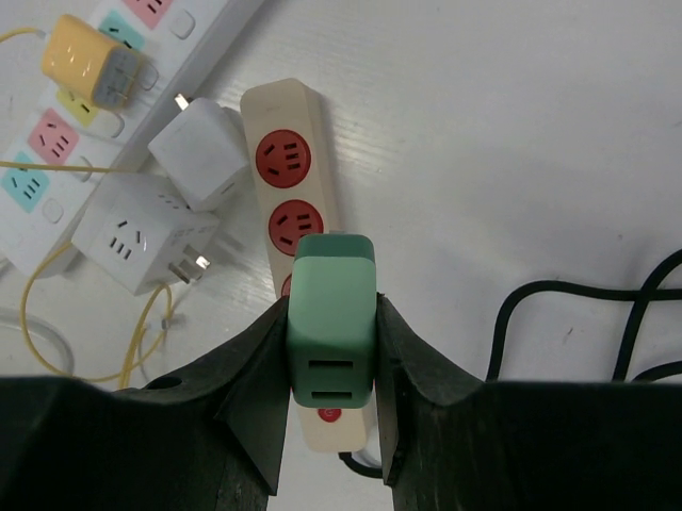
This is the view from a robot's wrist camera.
**Question:** If a flashlight at the power strip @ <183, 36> were aimed straight at the green plug block @ <333, 298>, which way across the photo would its beam point, right or left?
**Answer:** right

**Question:** From which side should air be blown at the power strip to move it toward the photo's middle, left or right?
**Answer:** left

**Question:** If this photo were flipped horizontally, which side would the yellow cube charger be on, right or left?
**Answer:** right

**Question:** From the camera's view, which of left or right makes the statement 'the green plug block @ <333, 298> lies to the ___ of the yellow cube charger' untrue?
**Answer:** left

